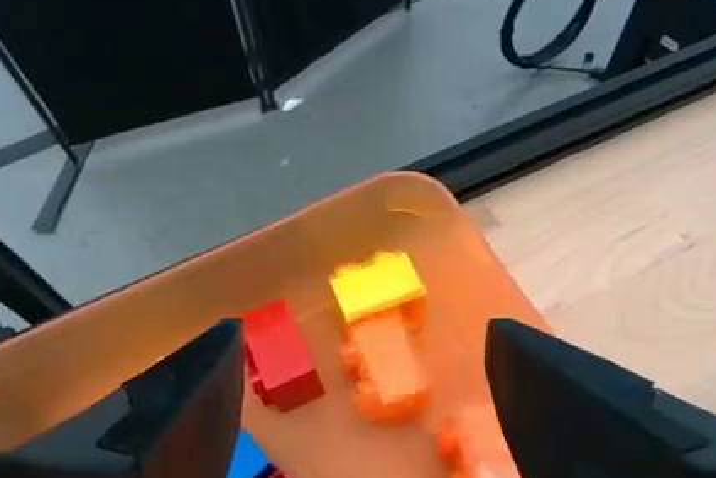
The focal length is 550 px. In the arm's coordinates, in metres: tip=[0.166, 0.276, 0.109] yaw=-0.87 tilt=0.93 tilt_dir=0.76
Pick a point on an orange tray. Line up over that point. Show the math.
Orange tray: at (365, 468)
Spot straight below the gripper: (365, 471)
Error right in the image ≈ 0.000 m
Error up in the image ≈ 0.001 m
Image right, in the arm's axes = (cos(yaw), sin(yaw)) = (cos(-0.87), sin(-0.87)) = (0.645, -0.764)
Image up, in the arm's axes = (-sin(yaw), cos(yaw)) = (0.764, 0.645)
Move = error right × image right + error up × image up = 0.000 × (0.645, -0.764) + 0.001 × (0.764, 0.645) = (0.001, 0.001) m
New position = tip + move = (0.166, 0.276) + (0.001, 0.001) = (0.167, 0.277) m
Distance to move = √(0.001² + 0.001²) = 0.001 m
Lined up to begin with (within 0.02 m)? 0.001 < 0.02, so yes
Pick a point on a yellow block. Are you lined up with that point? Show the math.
Yellow block: at (377, 286)
Spot straight below the gripper: (365, 471)
Error right in the image ≈ 0.007 m
Error up in the image ≈ 0.058 m
Image right, in the arm's axes = (cos(yaw), sin(yaw)) = (cos(-0.87), sin(-0.87)) = (0.645, -0.764)
Image up, in the arm's axes = (-sin(yaw), cos(yaw)) = (0.764, 0.645)
Move = error right × image right + error up × image up = 0.007 × (0.645, -0.764) + 0.058 × (0.764, 0.645) = (0.049, 0.032) m
New position = tip + move = (0.166, 0.276) + (0.049, 0.032) = (0.215, 0.308) m
Distance to move = √(0.049² + 0.032²) = 0.059 m
Lined up (within 0.02 m)? 0.059 ≥ 0.02, so no
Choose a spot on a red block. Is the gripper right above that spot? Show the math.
Red block: at (282, 372)
Spot straight below the gripper: (365, 471)
Error right in the image ≈ -0.028 m
Error up in the image ≈ 0.029 m
Image right, in the arm's axes = (cos(yaw), sin(yaw)) = (cos(-0.87), sin(-0.87)) = (0.645, -0.764)
Image up, in the arm's axes = (-sin(yaw), cos(yaw)) = (0.764, 0.645)
Move = error right × image right + error up × image up = -0.028 × (0.645, -0.764) + 0.029 × (0.764, 0.645) = (0.004, 0.040) m
New position = tip + move = (0.166, 0.276) + (0.004, 0.040) = (0.170, 0.316) m
Distance to move = √(0.004² + 0.040²) = 0.040 m
Lined up (within 0.02 m)? 0.040 ≥ 0.02, so no
